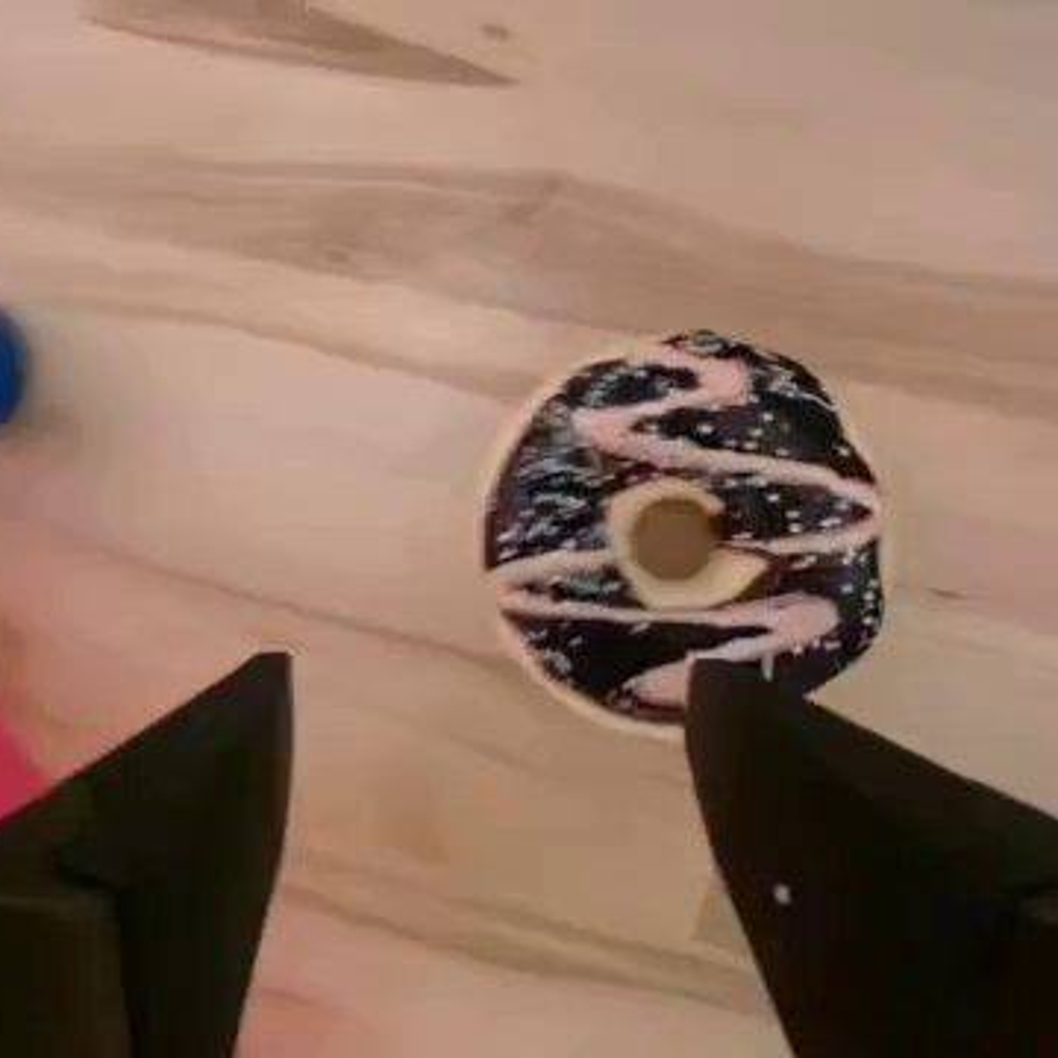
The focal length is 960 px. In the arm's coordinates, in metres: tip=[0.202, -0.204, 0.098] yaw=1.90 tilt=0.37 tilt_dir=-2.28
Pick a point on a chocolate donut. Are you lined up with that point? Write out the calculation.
Chocolate donut: at (683, 536)
Where the gripper would land: (537, 610)
Error right in the image ≈ 0.027 m
Error up in the image ≈ 0.015 m
Image right, in the arm's axes = (cos(yaw), sin(yaw)) = (cos(1.90), sin(1.90)) = (-0.323, 0.946)
Image up, in the arm's axes = (-sin(yaw), cos(yaw)) = (-0.946, -0.323)
Move = error right × image right + error up × image up = 0.027 × (-0.323, 0.946) + 0.015 × (-0.946, -0.323) = (-0.023, 0.021) m
New position = tip + move = (0.202, -0.204) + (-0.023, 0.021) = (0.179, -0.183) m
Distance to move = √((-0.023)² + 0.021²) = 0.031 m
Lined up (within 0.02 m)? 0.031 ≥ 0.02, so no
